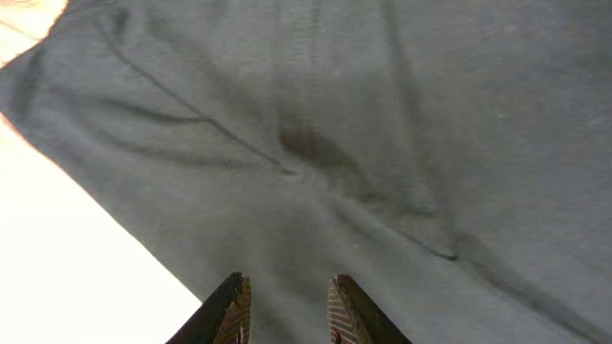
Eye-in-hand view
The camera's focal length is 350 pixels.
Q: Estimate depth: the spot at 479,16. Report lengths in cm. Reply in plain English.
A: The spot at 479,16 is at a depth of 16.8 cm.
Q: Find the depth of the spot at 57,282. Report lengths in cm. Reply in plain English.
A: Along the camera's viewing axis, the spot at 57,282 is 20.0 cm out.
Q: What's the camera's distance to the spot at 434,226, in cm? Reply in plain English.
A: The spot at 434,226 lies at roughly 18.0 cm from the camera.
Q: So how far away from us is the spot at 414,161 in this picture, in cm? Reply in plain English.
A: The spot at 414,161 sits 17.8 cm from the camera.
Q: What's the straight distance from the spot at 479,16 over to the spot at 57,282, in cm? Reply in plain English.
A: The spot at 479,16 and the spot at 57,282 sit about 26.9 cm from each other.
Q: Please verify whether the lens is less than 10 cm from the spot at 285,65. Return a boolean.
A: False
